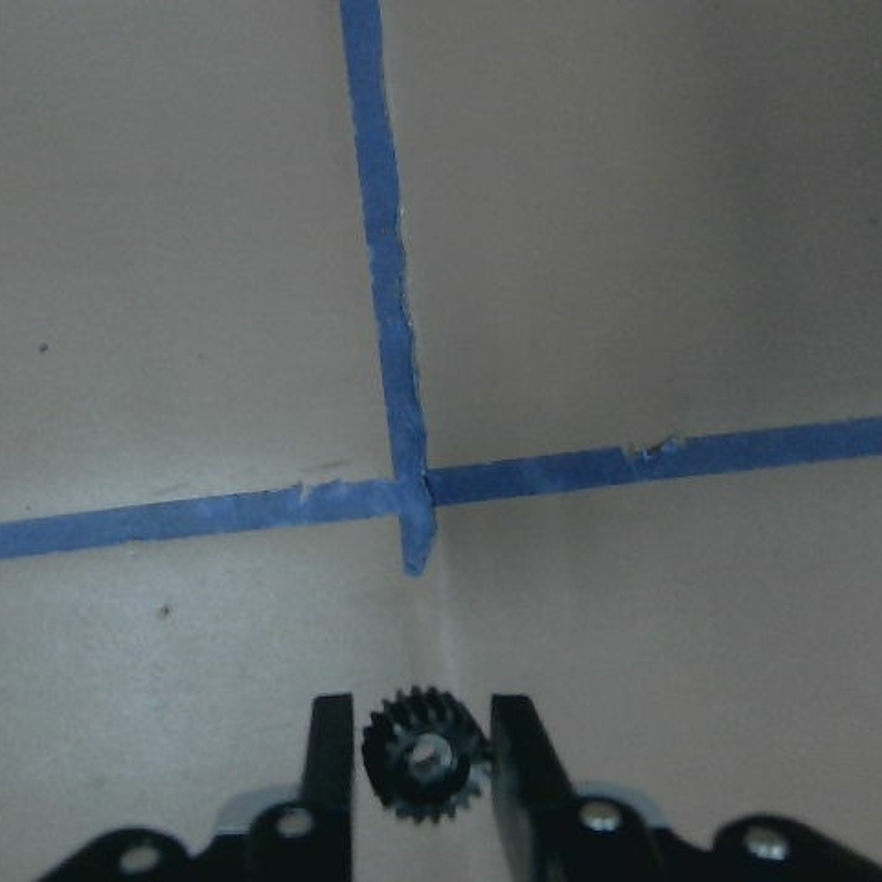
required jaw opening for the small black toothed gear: 2.2cm
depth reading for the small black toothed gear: 15.3cm
